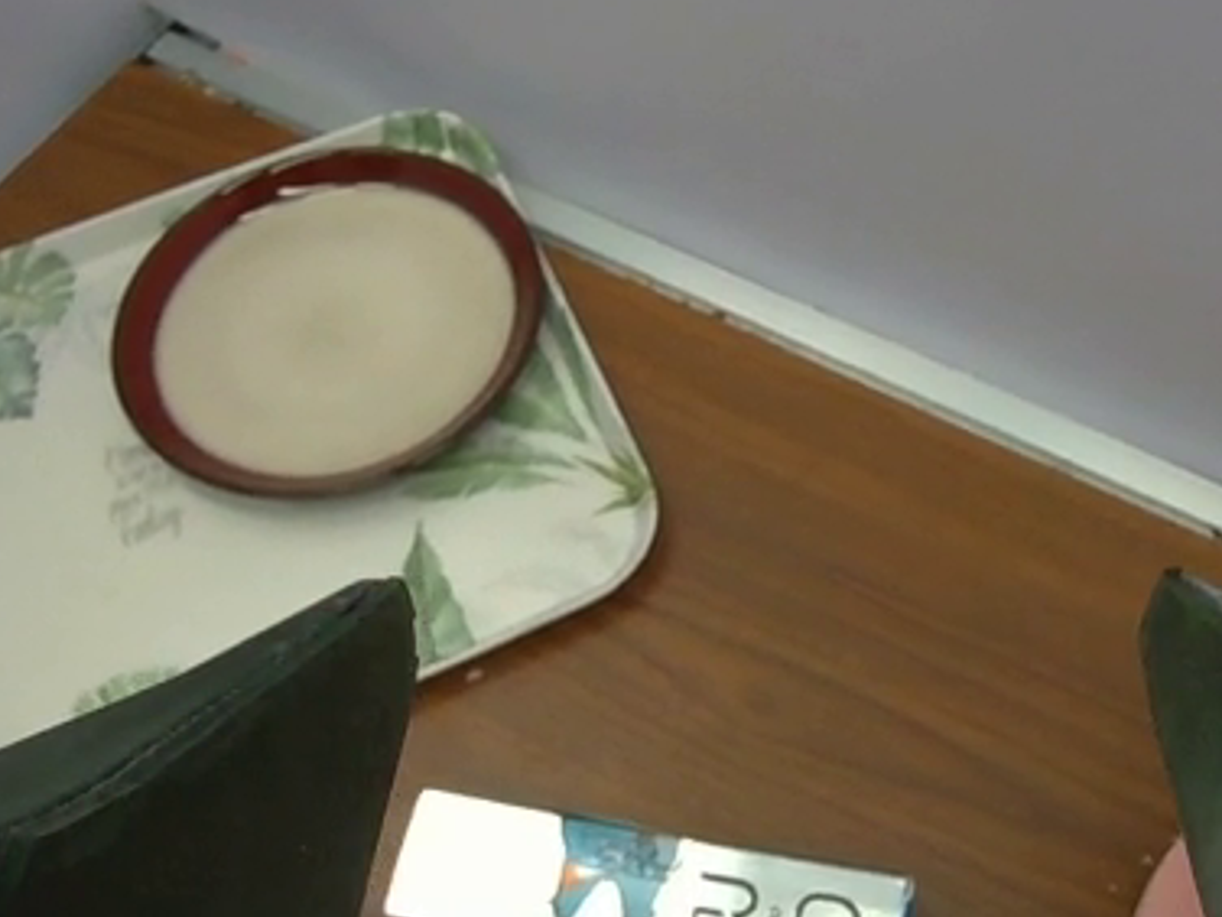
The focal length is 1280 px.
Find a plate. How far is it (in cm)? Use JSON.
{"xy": [329, 317], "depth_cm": 61.7}
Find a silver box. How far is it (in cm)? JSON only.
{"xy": [524, 876], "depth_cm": 46.8}
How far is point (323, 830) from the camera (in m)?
0.121
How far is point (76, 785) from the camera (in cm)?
8.5
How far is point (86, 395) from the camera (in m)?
0.609
